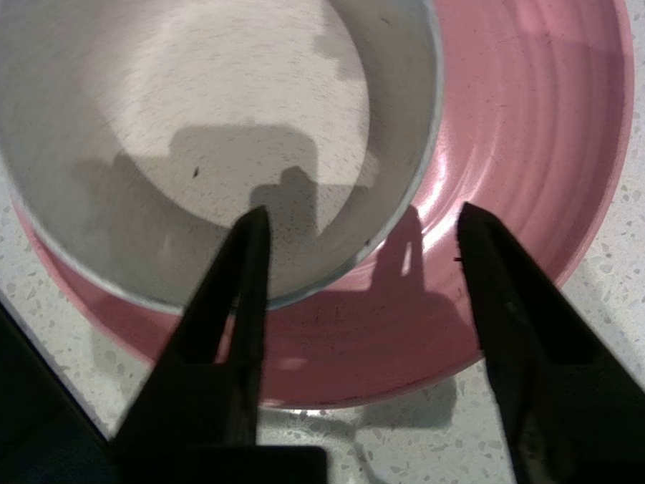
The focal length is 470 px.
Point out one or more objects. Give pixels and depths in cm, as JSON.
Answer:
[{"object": "pink plate", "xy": [532, 127], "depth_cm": 15.5}, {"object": "cream-white speckled bowl", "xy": [188, 112], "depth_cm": 16.7}]

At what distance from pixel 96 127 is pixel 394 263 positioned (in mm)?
113

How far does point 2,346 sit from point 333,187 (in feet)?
0.457

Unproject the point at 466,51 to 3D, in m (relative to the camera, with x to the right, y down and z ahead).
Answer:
(0.049, -0.065, 0.158)

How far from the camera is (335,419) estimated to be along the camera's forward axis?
0.557ft

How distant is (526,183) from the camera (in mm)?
156

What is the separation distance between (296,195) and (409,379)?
72 mm

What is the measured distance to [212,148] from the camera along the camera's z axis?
16.7cm

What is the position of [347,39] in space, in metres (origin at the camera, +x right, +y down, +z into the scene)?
(0.008, -0.069, 0.160)

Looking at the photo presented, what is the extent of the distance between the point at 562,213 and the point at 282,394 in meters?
0.107

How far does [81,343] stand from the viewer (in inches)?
6.95

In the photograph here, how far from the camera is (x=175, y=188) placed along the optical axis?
0.553 feet

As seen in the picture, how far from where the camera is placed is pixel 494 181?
0.520ft

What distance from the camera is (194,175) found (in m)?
0.168

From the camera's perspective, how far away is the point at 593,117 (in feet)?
0.477
